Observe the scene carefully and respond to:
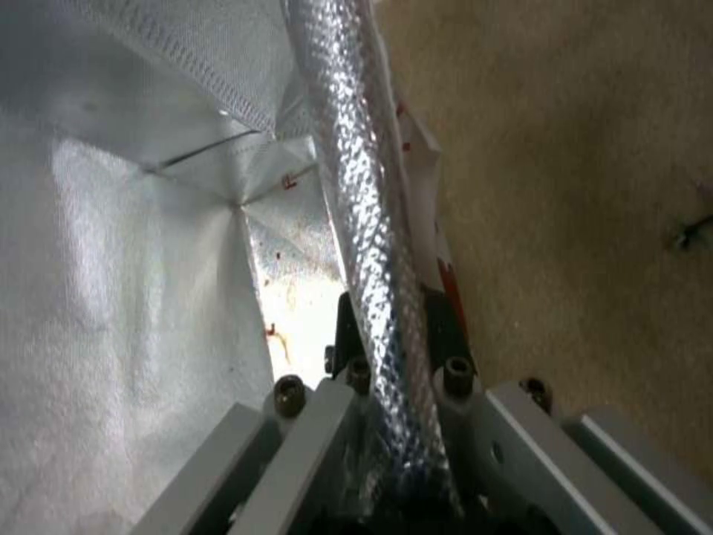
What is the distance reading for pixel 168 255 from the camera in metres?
0.261

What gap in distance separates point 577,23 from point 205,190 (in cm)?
75.3

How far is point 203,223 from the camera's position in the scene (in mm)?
284

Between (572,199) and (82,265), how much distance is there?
0.638 meters

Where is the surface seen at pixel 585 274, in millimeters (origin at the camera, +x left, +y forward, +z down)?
(-340, 541, 8)

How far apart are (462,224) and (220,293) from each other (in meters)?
0.454

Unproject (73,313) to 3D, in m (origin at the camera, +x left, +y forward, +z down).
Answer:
(0.160, 0.198, 0.019)

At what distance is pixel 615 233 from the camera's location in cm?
54.7

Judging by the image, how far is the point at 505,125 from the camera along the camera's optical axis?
0.670 metres

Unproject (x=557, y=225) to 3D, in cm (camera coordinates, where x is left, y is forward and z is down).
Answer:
(-31.8, 57.8, -5.1)

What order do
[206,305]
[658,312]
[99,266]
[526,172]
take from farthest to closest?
[526,172]
[658,312]
[206,305]
[99,266]

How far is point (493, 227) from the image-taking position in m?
0.611

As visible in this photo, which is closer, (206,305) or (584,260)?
(206,305)

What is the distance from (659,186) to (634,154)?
2.18 inches

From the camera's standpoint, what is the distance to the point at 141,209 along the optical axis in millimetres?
244

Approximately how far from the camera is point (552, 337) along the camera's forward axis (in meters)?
0.527

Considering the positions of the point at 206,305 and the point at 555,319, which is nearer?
the point at 206,305

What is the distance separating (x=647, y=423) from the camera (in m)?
0.457

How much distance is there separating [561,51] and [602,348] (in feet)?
1.446

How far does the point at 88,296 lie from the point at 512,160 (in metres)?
0.630

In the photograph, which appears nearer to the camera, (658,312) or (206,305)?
(206,305)

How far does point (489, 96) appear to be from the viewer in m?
0.703

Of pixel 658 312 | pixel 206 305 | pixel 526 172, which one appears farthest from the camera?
pixel 526 172
